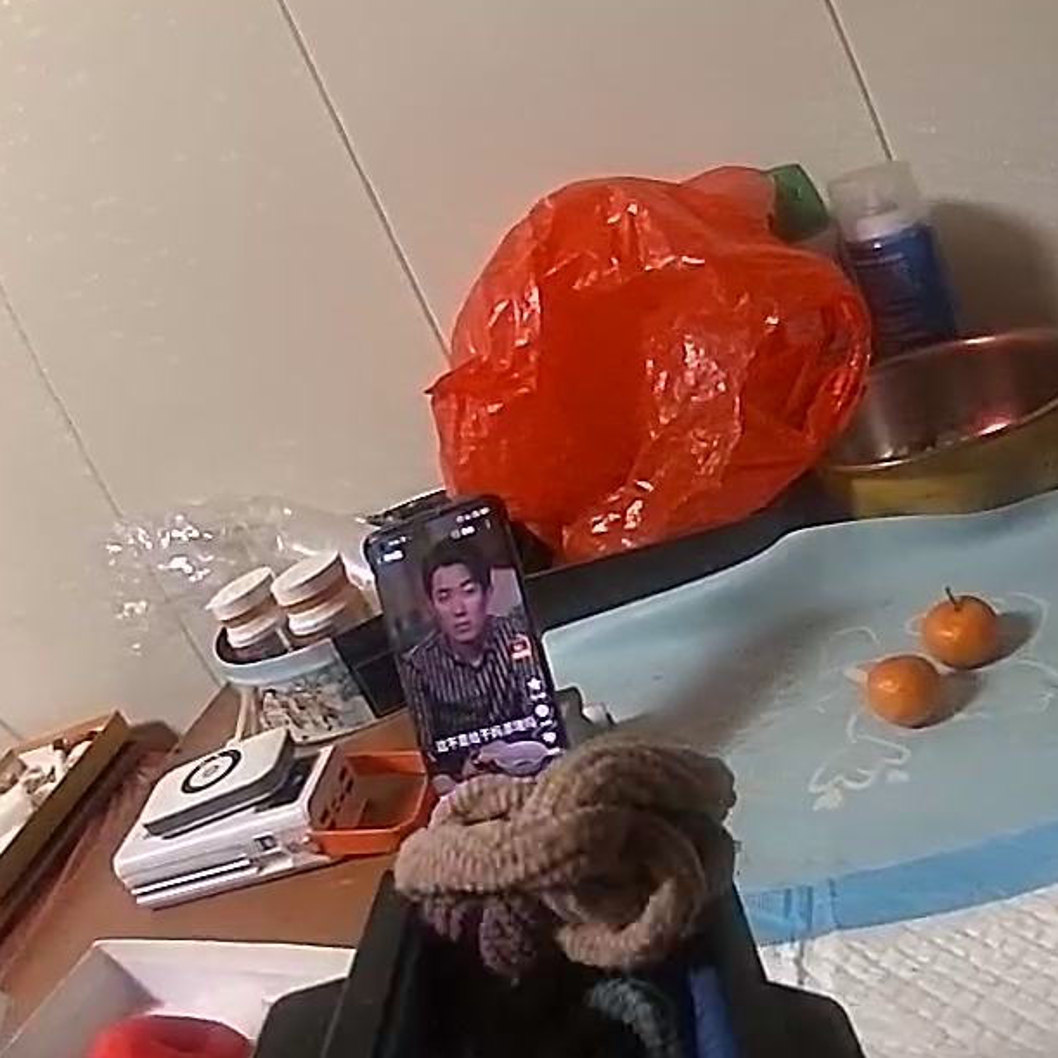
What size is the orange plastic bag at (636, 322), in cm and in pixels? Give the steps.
Physical size: about 21.6 cm
Endpoints: (599, 180), (691, 531)
Apparent size = sqrt((691 - 599)^2 + (531 - 180)^2) = 363 px
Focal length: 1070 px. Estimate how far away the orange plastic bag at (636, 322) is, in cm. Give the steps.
Distance from the camera = focal length * physical size / apparent size = 1070 * 21.6 / 363 = 63.7 cm
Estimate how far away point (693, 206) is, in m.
0.594
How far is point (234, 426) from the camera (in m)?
0.934
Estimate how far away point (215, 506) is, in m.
0.923
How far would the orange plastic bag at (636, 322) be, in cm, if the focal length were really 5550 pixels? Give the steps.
Distance from the camera = focal length * physical size / apparent size = 5550 * 21.6 / 363 = 330.2 cm
